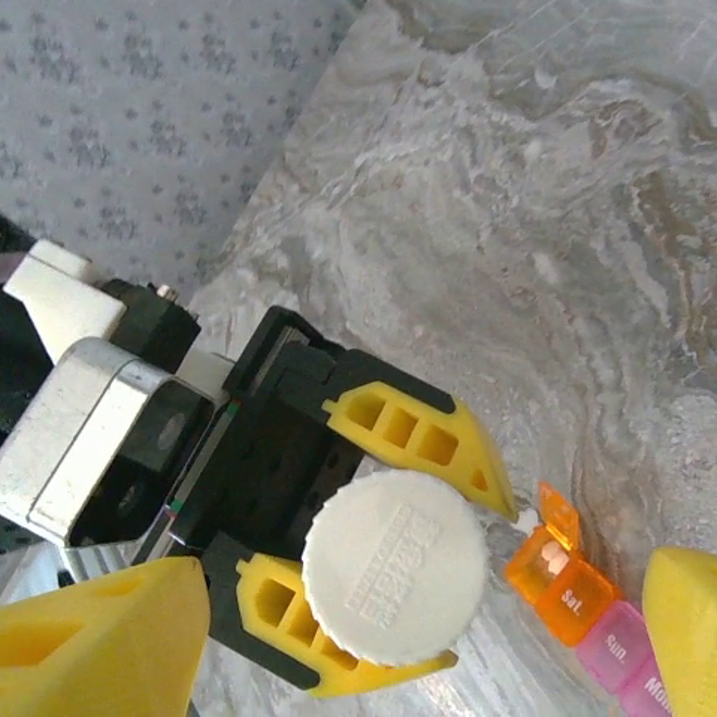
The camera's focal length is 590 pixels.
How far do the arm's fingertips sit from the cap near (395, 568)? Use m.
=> The distance from the fingertips to the cap near (395, 568) is 0.033 meters.
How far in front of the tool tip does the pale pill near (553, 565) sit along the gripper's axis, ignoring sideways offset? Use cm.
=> Along the gripper's pointing direction, the pale pill near (553, 565) lies ahead of the fingertips by 18.2 centimeters.
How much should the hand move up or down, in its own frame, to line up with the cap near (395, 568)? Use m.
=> For the arm to point straight at the cap near (395, 568), its up/down shift in the gripper's own frame is 0.021 meters down.
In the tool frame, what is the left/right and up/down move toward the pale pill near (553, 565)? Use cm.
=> The sideways and vertical offset from the gripper's axis to the pale pill near (553, 565) is 7.7 centimeters to the right and 17.8 centimeters down.
